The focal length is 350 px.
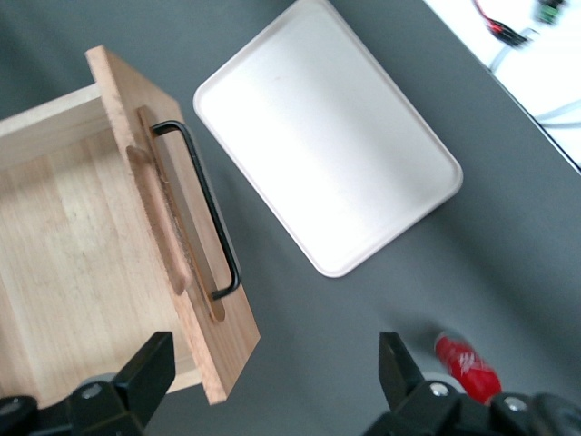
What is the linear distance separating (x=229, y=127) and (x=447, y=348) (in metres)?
0.481

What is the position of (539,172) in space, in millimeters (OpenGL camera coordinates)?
(366, 69, -517)

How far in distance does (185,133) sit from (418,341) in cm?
46.3

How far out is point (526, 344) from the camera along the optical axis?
52.8cm

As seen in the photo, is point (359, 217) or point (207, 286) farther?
point (359, 217)

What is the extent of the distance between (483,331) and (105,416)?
1.895ft

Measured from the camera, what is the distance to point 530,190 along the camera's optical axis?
0.519 m

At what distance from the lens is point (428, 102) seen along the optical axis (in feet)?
1.745

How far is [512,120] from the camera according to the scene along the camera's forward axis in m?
0.519

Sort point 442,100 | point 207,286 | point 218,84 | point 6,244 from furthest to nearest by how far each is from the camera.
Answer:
point 218,84 → point 442,100 → point 6,244 → point 207,286

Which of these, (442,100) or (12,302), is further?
(442,100)

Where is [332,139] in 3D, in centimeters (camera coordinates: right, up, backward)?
(6.0, 12.4, -55.0)

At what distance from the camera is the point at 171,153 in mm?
324

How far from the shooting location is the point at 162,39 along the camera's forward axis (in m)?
0.577

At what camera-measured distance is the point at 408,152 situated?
538 mm

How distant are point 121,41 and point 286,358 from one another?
1.963 feet

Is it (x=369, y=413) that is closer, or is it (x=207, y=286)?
(x=207, y=286)

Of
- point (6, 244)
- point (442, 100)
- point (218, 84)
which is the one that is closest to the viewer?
point (6, 244)

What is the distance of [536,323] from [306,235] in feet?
1.225

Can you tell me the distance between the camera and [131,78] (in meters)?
0.311

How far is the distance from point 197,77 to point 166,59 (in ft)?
0.206

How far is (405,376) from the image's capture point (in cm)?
10.6

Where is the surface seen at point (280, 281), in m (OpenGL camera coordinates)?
(-0.024, -0.101, -0.568)
